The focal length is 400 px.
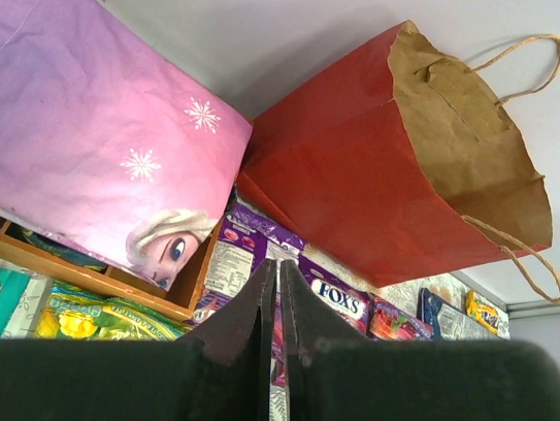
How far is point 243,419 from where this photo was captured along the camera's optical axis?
63mm

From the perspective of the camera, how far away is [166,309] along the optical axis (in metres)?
0.371

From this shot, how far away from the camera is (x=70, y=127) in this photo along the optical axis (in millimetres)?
329

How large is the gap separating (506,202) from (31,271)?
555 mm

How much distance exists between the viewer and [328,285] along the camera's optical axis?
555 mm

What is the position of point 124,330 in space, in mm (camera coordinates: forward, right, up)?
(358, -140, -108)

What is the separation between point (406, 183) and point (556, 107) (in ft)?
0.926

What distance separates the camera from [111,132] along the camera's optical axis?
349mm

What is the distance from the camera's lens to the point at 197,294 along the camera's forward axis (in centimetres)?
39.6

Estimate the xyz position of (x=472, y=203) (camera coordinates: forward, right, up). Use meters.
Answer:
(0.574, 0.279, 0.010)

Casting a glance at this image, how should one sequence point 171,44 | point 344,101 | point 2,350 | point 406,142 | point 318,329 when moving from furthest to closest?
point 171,44 → point 344,101 → point 406,142 → point 318,329 → point 2,350

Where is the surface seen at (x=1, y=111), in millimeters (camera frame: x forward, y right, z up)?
(304, -211, 74)

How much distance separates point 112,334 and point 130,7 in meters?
0.376

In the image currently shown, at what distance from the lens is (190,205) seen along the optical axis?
14.83 inches

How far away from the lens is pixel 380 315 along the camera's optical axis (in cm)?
59.8

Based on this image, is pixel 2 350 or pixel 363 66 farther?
pixel 363 66

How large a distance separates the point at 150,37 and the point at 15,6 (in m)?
0.204

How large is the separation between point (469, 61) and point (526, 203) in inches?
7.70

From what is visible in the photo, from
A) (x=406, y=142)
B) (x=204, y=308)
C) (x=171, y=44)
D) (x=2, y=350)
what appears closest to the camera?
(x=2, y=350)

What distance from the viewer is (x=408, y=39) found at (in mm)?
401

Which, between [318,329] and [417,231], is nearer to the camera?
[318,329]

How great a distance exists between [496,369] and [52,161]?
0.348 m

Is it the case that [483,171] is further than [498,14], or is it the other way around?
[483,171]
